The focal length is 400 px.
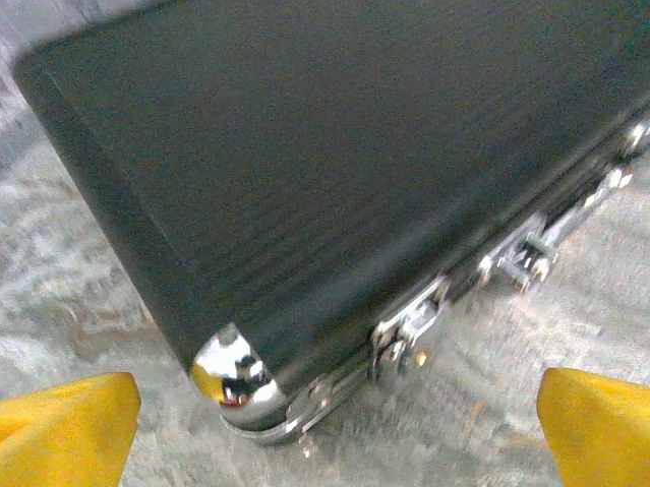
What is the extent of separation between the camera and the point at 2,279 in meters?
0.18

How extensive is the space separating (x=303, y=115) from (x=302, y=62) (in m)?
0.03

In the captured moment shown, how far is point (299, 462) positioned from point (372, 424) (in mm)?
27

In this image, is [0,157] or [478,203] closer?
[478,203]

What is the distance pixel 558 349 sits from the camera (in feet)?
0.48

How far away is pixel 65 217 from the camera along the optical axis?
20.5 cm

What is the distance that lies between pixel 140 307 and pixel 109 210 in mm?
64

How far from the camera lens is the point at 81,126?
0.464ft

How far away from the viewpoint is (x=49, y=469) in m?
0.07

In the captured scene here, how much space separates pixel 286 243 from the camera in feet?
0.33

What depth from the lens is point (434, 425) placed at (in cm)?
13.5

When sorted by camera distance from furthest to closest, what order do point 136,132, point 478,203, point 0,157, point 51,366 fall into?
point 0,157
point 51,366
point 136,132
point 478,203

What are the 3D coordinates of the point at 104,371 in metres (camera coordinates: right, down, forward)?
(-0.086, 0.050, 0.156)

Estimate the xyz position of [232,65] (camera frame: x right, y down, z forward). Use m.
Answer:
(-0.036, -0.069, 0.154)

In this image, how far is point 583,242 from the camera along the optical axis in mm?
173

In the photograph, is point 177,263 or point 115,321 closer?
point 177,263

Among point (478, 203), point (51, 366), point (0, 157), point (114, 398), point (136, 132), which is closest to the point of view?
point (114, 398)

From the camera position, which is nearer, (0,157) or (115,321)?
(115,321)

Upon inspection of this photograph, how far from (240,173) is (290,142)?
18 millimetres

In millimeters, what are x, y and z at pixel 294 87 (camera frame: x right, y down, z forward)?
(-11, -55, 140)

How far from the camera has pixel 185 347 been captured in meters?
0.09

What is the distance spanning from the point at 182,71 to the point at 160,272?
3.64 inches

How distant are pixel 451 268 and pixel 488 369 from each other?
57 millimetres
